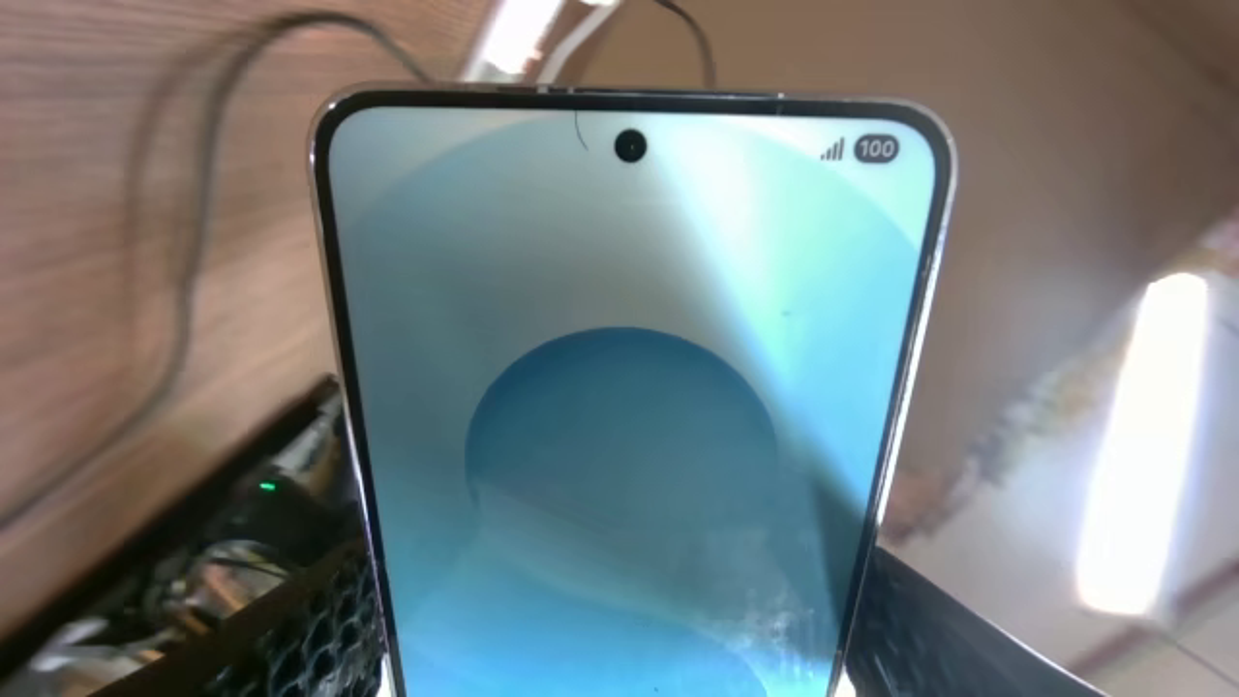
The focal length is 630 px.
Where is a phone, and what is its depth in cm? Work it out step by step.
Location: (630, 264)
Opposite edges: (345, 392), (906, 392)
Size in pixels = 906 - 345 = 561 px
Real size: about 6.8 cm
Depth = focal length * real size / size in pixels = 630 * 6.8 / 561 = 7.6 cm
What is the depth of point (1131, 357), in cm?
195.3
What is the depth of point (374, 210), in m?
0.07
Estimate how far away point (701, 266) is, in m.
0.07
